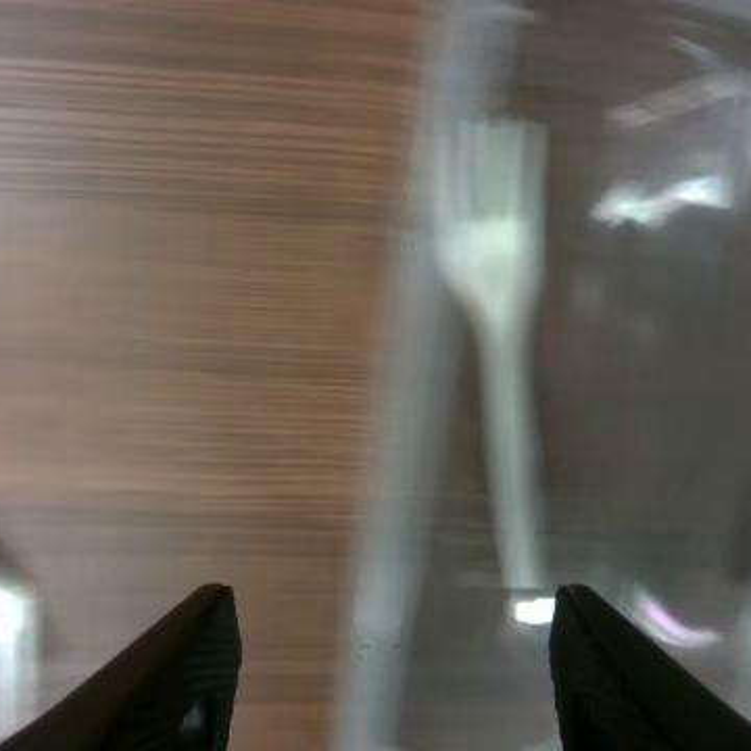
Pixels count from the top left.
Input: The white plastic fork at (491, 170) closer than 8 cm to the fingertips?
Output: no
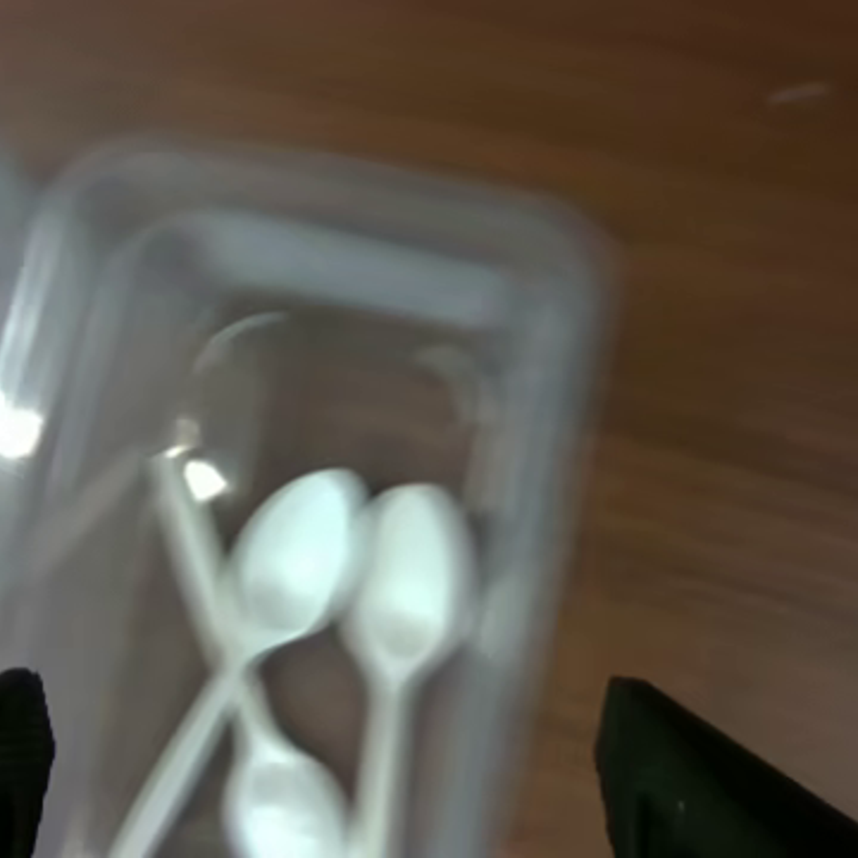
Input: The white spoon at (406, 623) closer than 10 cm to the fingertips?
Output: no
